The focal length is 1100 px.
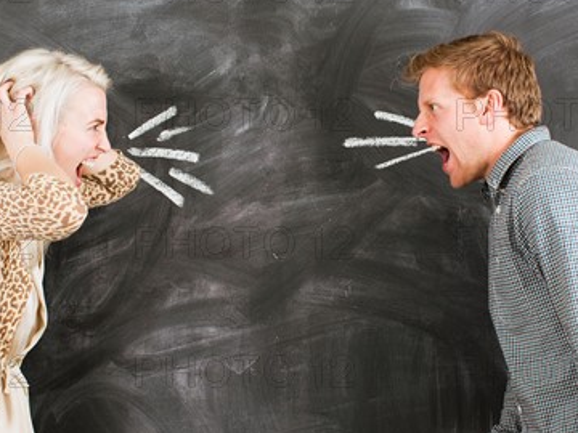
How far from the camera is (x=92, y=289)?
2.64 m

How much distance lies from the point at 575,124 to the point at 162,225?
1.01 meters

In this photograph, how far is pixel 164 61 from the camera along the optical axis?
2636 millimetres

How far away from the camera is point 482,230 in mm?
2589

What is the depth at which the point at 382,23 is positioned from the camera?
8.55ft

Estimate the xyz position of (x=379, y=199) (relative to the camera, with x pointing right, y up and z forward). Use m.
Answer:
(0.22, 0.04, 2.60)

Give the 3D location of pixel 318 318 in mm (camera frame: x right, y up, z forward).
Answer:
(71, -242, 2608)

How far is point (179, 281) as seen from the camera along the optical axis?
2631 millimetres

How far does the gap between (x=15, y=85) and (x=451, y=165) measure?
0.91 m

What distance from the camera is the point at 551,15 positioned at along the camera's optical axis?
258cm

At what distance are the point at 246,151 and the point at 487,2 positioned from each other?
26.5 inches

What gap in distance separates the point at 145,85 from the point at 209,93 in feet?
0.51

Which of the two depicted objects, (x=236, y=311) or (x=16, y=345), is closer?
(x=16, y=345)

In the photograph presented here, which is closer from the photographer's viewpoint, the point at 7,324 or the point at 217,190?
the point at 7,324

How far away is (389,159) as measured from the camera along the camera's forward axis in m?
2.60

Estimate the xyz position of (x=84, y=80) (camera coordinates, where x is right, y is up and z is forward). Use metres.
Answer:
(-0.44, 0.29, 2.35)

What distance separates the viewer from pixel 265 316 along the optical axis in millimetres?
2614

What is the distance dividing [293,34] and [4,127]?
765mm

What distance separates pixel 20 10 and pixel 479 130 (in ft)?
3.98

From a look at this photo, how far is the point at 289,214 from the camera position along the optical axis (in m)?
2.61
